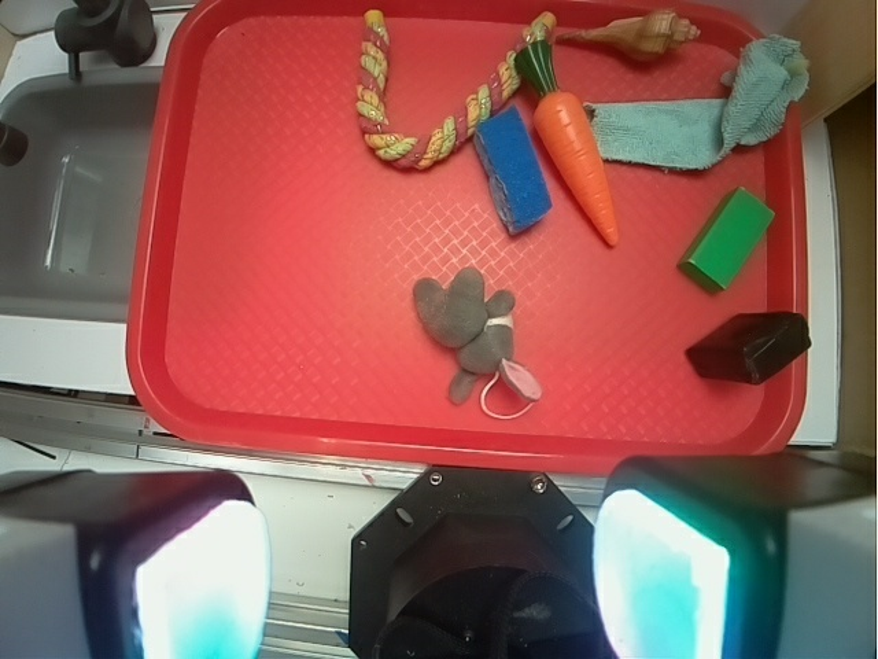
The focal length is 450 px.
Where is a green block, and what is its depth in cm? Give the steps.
Position in the image: (726, 239)
Endpoints: (705, 226), (749, 256)
Size in pixels = sqrt((749 - 705)**2 + (256 - 226)**2) = 53 px
Actual size ~ 3.2 cm
Distance = focal length * actual size / size in pixels = 450 * 3.2 / 53 = 27.2 cm
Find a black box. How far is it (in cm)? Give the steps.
Position in the image: (749, 349)
Endpoints: (708, 378), (800, 313)
Size in pixels = sqrt((800 - 708)**2 + (378 - 313)**2) = 113 px
Actual size ~ 5.9 cm
Distance = focal length * actual size / size in pixels = 450 * 5.9 / 113 = 23.5 cm
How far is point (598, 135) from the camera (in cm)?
27.7
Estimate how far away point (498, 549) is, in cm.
20.6
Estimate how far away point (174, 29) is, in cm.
30.3
